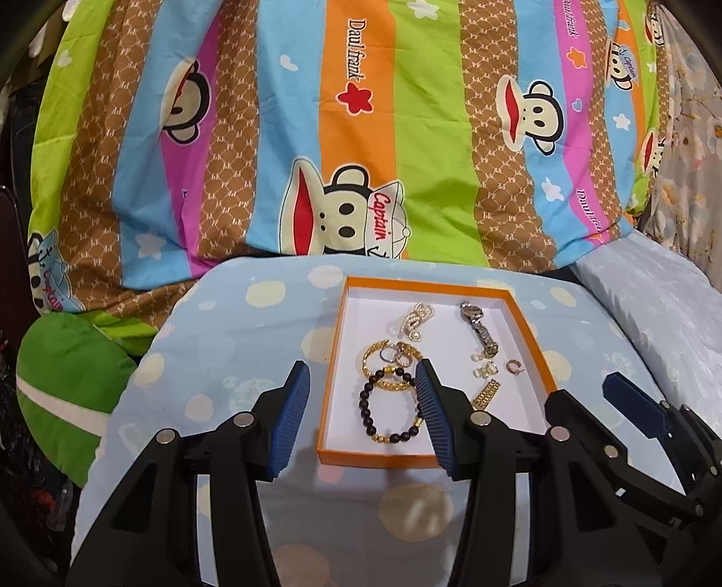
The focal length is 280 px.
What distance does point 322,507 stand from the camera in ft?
0.497

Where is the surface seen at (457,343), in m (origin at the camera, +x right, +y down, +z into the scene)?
(0.104, 0.055, 0.286)

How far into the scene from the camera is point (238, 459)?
0.194 feet

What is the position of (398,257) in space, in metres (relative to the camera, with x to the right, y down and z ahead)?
(0.059, -0.058, 0.437)

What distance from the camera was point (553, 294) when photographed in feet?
1.220

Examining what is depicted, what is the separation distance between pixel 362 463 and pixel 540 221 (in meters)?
0.504

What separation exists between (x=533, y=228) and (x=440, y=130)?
247mm

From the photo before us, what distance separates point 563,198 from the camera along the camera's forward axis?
463mm

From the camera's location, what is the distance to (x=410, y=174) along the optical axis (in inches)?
17.06

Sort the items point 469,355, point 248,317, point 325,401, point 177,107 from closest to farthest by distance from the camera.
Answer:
point 325,401 → point 469,355 → point 248,317 → point 177,107

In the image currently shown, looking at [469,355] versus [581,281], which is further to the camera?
[581,281]

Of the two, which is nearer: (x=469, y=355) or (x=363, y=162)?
(x=469, y=355)

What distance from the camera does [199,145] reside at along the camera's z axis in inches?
16.56

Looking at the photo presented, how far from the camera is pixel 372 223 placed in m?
0.442

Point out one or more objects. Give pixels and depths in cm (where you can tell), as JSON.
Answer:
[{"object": "striped cartoon-monkey bedsheet", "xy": [406, 135], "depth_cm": 42.5}, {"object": "gold chain bracelet", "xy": [379, 361]}, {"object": "shallow orange-rimmed tray", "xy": [533, 347], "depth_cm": 25.0}, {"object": "pale blue spotted cushion", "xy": [216, 361], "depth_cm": 24.7}, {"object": "small rose-gold ring", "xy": [513, 366]}]

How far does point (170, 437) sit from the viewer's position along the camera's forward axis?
62 mm

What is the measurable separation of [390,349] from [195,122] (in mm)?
551

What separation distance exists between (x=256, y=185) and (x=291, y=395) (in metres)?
0.431
